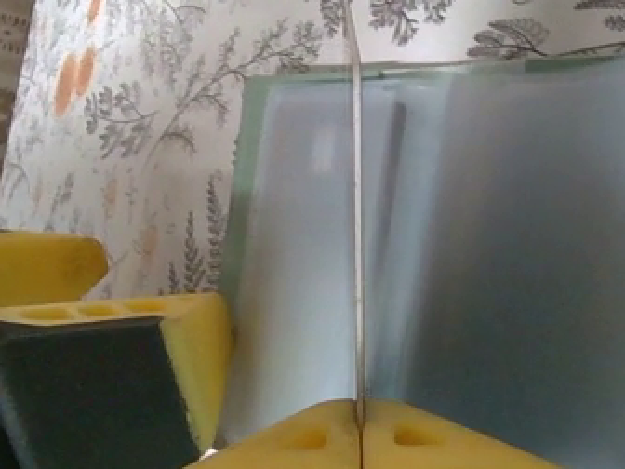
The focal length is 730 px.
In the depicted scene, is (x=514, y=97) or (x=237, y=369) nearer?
(x=514, y=97)

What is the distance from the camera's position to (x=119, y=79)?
34.6 cm

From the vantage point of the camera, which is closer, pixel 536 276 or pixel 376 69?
pixel 536 276

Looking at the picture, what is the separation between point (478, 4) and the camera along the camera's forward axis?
0.484 ft

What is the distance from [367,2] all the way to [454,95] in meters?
0.053

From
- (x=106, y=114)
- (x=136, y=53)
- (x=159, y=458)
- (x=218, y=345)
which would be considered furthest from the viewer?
(x=106, y=114)

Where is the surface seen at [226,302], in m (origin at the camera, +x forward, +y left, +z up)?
(0.203, 0.023, -0.018)

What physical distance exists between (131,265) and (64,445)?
0.149 metres

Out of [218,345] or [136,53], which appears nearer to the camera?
[218,345]

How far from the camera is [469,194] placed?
0.437 ft

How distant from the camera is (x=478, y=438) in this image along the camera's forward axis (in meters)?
0.080

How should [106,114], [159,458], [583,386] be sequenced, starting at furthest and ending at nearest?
1. [106,114]
2. [159,458]
3. [583,386]

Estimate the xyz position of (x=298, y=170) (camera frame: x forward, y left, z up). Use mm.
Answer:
(174, 3, 16)

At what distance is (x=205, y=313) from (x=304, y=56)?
7.7 cm

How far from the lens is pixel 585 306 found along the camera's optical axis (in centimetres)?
11.1

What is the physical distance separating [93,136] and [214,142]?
14.3cm

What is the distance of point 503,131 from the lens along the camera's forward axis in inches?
5.06

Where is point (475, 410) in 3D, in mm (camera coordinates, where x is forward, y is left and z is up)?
(127, -28, -30)

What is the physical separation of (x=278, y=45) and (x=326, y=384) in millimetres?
107

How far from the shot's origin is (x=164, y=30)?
0.305 m

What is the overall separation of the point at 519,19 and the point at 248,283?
3.89 inches

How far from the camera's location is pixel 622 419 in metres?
0.105

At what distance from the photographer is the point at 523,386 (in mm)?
119
